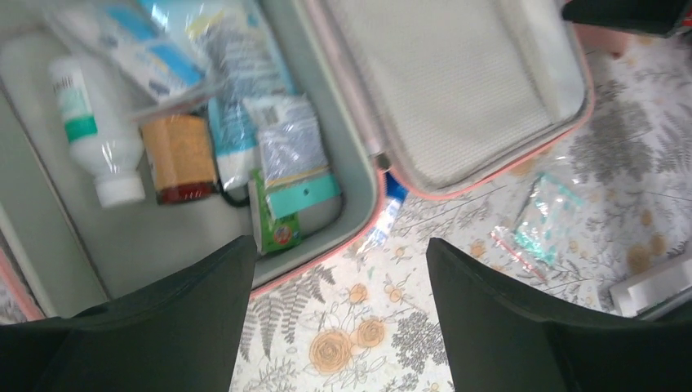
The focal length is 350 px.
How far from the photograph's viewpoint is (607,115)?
1.445ft

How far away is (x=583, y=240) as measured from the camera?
0.416 meters

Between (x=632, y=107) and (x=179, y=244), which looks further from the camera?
(x=632, y=107)

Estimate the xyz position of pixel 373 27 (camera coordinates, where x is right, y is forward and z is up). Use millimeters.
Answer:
(20, 273, 135)

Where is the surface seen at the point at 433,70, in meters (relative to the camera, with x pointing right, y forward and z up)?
(0.067, 0.275, 0.102)

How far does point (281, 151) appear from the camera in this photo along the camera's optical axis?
0.891ft

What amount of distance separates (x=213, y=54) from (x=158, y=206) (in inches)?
5.06

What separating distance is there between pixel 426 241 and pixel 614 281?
10.45 inches

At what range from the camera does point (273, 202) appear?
0.884ft

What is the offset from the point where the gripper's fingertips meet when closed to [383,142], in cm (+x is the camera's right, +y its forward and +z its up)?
(2.9, 10.8, 6.1)

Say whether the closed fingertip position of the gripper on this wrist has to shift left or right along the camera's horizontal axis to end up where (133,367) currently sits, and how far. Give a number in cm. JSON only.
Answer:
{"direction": "left", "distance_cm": 3.7}

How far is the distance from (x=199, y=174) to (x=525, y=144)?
10.31 inches

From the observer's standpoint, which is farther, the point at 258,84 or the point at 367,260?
the point at 367,260

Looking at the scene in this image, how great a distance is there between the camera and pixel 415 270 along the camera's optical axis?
35.0 cm

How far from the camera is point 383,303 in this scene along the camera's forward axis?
338 mm

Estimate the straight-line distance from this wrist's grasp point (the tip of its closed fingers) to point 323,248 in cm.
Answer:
10.6

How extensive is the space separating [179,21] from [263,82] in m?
0.074

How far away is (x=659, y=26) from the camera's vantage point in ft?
0.907

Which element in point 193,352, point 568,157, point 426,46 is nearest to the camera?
point 193,352

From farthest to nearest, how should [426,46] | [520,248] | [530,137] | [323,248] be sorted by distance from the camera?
[520,248], [530,137], [426,46], [323,248]

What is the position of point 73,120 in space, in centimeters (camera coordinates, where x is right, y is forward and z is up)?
(-18.2, 23.0, 5.3)

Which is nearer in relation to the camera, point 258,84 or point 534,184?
point 258,84

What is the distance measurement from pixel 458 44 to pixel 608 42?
0.281m

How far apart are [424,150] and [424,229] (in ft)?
0.363

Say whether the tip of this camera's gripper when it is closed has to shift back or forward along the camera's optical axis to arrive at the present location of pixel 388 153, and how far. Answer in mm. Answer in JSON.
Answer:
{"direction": "forward", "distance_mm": 109}

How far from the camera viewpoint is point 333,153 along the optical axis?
12.01 inches

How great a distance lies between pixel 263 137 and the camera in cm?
26.6
